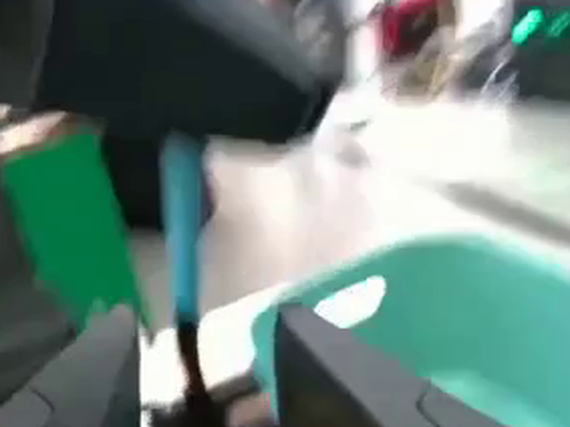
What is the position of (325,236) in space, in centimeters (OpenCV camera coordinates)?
(13.6, 8.7, 254.3)

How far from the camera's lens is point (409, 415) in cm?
7.3

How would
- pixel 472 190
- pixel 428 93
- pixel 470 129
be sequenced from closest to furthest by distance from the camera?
pixel 472 190
pixel 470 129
pixel 428 93

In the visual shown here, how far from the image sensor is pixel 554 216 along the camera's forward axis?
7.895 feet

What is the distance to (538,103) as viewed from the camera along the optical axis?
132.37 inches

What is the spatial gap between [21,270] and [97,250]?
1306 millimetres

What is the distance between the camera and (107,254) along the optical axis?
1.694 m

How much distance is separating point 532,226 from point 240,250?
98.5 centimetres

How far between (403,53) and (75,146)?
3.080 metres

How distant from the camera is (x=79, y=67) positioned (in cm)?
8.8

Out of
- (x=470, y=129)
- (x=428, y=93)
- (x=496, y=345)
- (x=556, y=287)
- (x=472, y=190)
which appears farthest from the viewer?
(x=428, y=93)

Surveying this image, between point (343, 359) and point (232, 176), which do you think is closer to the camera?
point (343, 359)

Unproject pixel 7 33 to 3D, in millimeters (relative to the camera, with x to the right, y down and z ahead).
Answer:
(-40, -26, 89)

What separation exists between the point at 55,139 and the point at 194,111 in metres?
1.576

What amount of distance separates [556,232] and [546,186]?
0.339 meters

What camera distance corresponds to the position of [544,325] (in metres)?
0.454

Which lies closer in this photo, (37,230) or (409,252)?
(409,252)

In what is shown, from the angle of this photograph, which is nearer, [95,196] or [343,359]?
[343,359]

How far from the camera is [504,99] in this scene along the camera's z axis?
3539 mm

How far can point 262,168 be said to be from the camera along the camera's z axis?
3.322m

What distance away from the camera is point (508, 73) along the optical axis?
3.559m

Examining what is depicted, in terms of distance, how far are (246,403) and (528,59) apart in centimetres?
312.2

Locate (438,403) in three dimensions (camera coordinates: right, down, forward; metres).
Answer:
(0.016, 0.021, 0.076)
